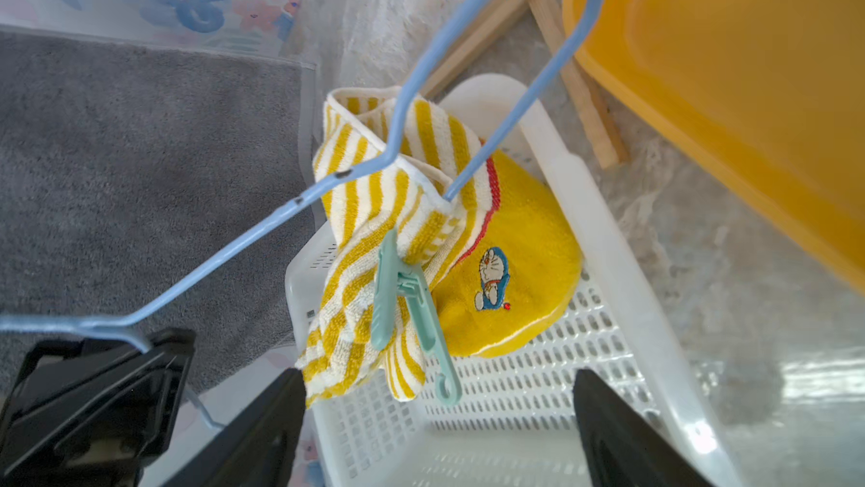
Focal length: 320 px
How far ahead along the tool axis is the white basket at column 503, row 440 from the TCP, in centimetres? 11.0
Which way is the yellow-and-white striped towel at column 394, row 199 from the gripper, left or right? left
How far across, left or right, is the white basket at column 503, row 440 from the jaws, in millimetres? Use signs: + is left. -53
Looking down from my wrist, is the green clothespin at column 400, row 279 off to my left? yes
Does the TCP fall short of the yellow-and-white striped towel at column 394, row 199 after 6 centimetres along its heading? yes
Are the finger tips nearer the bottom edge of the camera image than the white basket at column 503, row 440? no
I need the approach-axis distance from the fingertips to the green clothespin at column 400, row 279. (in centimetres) 6.2
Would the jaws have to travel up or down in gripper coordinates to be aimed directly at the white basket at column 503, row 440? down
